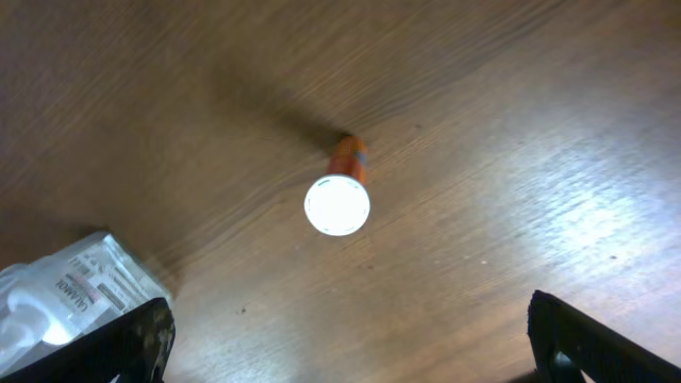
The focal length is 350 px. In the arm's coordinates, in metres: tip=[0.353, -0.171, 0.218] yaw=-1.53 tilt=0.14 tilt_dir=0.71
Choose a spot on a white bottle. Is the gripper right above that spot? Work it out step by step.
White bottle: pixel (67, 293)
Where the gripper would land: (353, 201)
Gap right in the picture: about -0.239 m
Gap up in the picture: about -0.107 m
Picture right, in the arm's axes = (cos(yaw), sin(yaw)) = (cos(-1.53), sin(-1.53)) = (0.041, -0.999)
Picture up, in the arm's axes = (-sin(yaw), cos(yaw)) = (0.999, 0.041)
Move = gap right * picture right + gap up * picture up = -0.239 * (0.041, -0.999) + (-0.107) * (0.999, 0.041) = (-0.117, 0.234) m
Target = tip + move = (0.353, -0.171) + (-0.117, 0.234) = (0.236, 0.063) m
Length of the move = sqrt((-0.117)^2 + 0.234^2) = 0.262 m
Lined up (within 0.02 m)? 0.262 >= 0.02, so no
